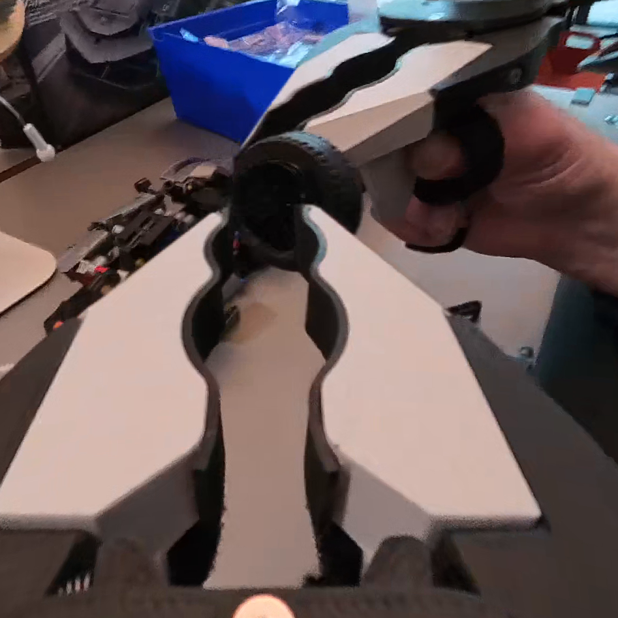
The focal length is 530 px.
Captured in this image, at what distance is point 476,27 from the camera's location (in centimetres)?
20.2

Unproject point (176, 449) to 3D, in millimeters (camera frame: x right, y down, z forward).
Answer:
(-18, 18, 71)

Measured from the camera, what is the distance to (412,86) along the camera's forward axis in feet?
0.581

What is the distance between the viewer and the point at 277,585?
0.756ft

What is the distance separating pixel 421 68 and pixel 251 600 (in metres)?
0.182

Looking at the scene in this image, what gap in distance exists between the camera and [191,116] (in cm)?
58.3

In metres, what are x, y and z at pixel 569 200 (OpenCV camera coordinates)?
(0.114, -0.050, 0.242)

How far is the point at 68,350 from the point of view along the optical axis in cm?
8.5

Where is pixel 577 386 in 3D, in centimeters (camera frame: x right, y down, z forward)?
(13.2, 3.7, 28.1)

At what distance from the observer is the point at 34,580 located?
0.057m

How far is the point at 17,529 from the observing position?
0.202ft

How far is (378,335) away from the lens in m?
0.092

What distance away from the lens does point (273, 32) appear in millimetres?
621
